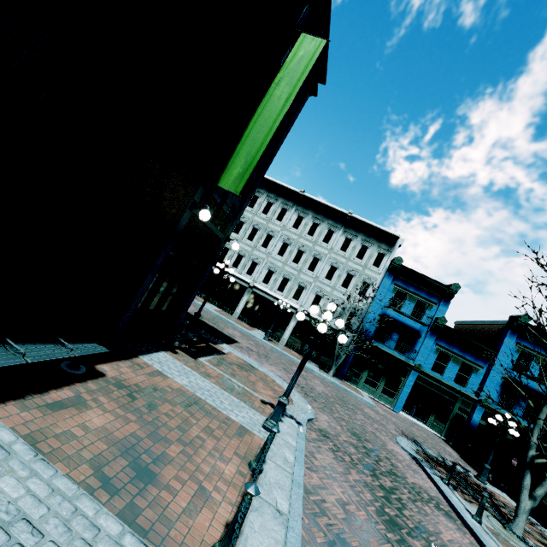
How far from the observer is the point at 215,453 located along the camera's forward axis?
509 cm

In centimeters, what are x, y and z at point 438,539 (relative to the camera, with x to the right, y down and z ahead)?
(396, 637, 655)

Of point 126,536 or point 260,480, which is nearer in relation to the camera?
point 126,536

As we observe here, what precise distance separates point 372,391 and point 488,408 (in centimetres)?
850

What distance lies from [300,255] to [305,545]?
73.4 ft

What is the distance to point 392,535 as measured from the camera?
573 cm

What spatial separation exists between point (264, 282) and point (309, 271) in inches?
172

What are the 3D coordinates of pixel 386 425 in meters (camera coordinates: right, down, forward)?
(6.54, 8.76, 15.80)

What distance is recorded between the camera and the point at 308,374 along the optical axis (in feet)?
59.8

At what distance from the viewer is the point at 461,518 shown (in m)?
8.27

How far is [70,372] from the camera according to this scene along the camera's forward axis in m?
5.05

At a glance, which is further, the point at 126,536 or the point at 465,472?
the point at 465,472

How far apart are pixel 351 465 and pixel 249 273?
19.5 metres

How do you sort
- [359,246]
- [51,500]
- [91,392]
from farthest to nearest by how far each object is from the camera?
[359,246] > [91,392] > [51,500]

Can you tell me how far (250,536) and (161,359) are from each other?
16.8ft

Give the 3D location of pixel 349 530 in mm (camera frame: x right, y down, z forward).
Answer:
(1428, 4849, 5164)

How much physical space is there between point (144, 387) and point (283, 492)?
3.50m

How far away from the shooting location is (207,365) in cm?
938

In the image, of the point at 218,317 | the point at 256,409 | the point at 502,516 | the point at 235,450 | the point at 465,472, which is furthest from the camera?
the point at 218,317

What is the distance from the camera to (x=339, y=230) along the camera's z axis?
83.7 feet

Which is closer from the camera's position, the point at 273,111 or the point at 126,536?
the point at 126,536

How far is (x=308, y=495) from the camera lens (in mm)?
5559

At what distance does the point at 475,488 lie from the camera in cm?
1215
